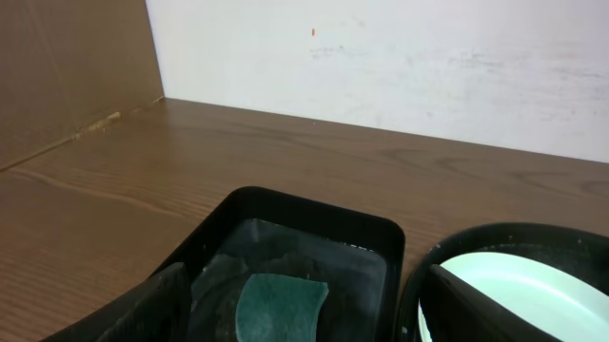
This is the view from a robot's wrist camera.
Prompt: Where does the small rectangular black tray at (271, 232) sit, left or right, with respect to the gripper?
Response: left

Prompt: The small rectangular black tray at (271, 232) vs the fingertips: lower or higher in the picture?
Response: higher

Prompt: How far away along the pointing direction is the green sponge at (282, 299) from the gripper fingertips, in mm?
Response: 100 millimeters

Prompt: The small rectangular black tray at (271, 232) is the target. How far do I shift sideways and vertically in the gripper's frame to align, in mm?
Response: left by 39 millimeters, down by 142 millimeters

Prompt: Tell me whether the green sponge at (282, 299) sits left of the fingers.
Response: yes

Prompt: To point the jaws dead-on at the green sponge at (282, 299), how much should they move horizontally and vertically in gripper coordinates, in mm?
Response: left by 19 millimeters, down by 122 millimeters

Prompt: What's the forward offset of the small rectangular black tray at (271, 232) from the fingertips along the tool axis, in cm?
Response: 21.0 centimeters

